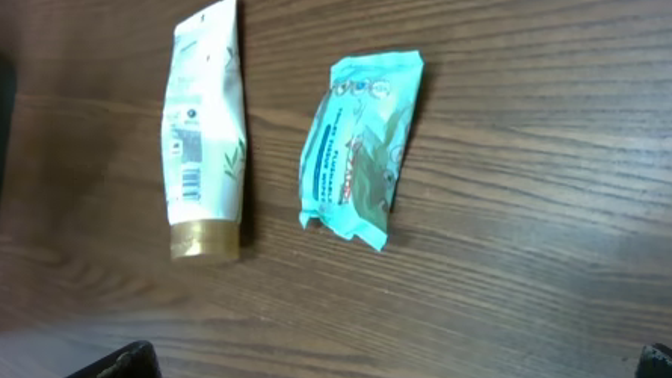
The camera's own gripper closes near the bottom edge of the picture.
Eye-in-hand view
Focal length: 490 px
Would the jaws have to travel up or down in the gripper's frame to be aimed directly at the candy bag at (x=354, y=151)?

down

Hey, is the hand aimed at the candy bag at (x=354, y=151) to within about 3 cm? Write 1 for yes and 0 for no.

0

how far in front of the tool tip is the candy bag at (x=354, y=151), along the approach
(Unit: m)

0.208

